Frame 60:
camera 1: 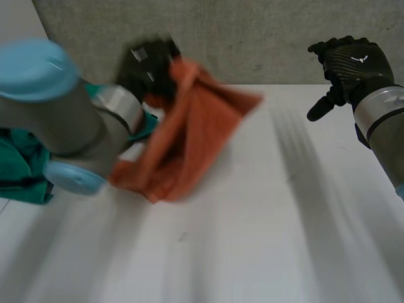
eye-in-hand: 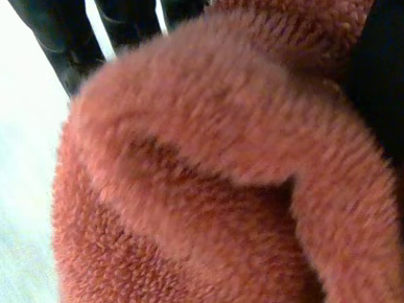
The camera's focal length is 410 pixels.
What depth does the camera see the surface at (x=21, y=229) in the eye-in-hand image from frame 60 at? around 54.2 cm
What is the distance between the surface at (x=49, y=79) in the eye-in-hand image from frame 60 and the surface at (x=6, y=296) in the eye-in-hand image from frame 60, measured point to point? around 28.6 cm
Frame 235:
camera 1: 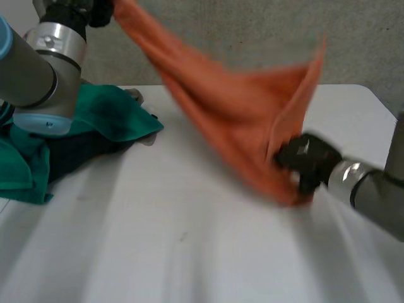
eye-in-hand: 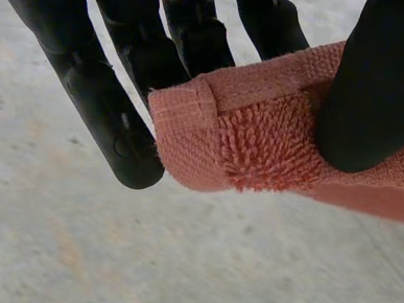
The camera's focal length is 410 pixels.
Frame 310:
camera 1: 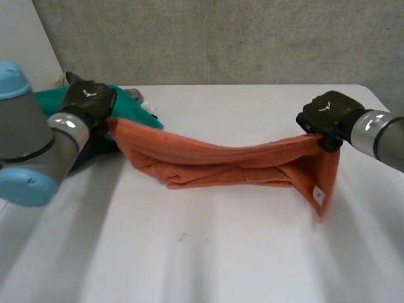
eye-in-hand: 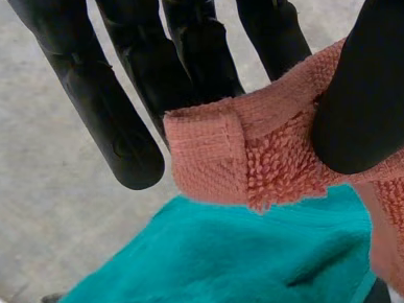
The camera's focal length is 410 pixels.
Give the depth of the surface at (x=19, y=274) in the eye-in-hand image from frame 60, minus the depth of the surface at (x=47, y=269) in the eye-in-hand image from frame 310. -8.1 cm
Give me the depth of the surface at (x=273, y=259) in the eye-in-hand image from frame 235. around 51.6 cm
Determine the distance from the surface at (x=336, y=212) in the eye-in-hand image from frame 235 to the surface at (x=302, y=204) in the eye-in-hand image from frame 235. around 4.7 cm
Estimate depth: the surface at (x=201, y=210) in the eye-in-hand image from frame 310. around 32.5 cm
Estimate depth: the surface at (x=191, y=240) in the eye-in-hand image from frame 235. around 54.0 cm
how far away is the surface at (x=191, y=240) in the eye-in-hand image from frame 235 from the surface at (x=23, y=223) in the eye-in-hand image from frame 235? around 23.2 cm
